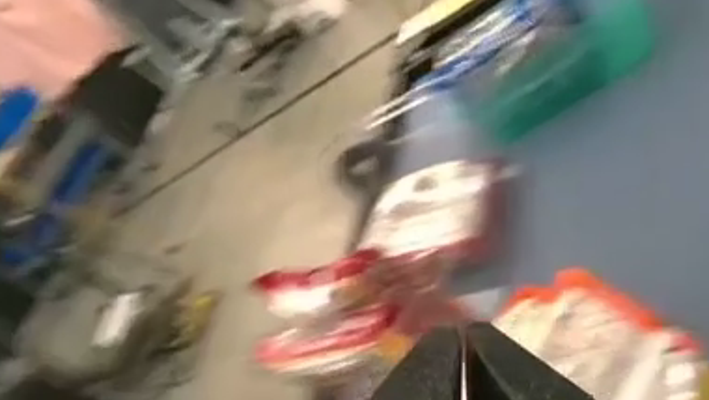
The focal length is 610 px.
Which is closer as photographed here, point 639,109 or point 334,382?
point 334,382

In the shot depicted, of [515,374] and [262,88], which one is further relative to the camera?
[262,88]

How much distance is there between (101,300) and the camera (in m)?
3.712

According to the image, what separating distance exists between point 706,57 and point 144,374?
118.34 inches

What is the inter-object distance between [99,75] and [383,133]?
491.1cm

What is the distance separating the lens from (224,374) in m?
2.438

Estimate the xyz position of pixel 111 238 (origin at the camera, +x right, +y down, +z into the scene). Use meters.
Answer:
(-1.781, 0.291, 4.600)

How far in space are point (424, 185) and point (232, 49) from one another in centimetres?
436.8

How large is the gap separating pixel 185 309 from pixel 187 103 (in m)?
3.049

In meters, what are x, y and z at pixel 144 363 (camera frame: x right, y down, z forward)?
(-1.041, 0.820, 3.059)

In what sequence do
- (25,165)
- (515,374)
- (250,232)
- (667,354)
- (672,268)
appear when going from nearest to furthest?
(515,374), (667,354), (672,268), (250,232), (25,165)

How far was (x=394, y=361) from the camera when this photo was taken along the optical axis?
1.250 feet

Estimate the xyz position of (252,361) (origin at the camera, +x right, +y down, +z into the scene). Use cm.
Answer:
(-39.0, 62.8, 234.7)

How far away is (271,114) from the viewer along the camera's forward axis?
4007 mm

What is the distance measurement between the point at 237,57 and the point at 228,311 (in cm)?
250.5

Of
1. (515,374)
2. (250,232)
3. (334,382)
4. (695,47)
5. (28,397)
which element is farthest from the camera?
(250,232)

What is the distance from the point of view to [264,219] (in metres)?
3.081

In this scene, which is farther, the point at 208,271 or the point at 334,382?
the point at 208,271

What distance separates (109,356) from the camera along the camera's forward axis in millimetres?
3076

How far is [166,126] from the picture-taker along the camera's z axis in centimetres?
557.2

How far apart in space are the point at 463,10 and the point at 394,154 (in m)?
0.231

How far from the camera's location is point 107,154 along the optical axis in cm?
506.7

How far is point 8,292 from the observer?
4.167m
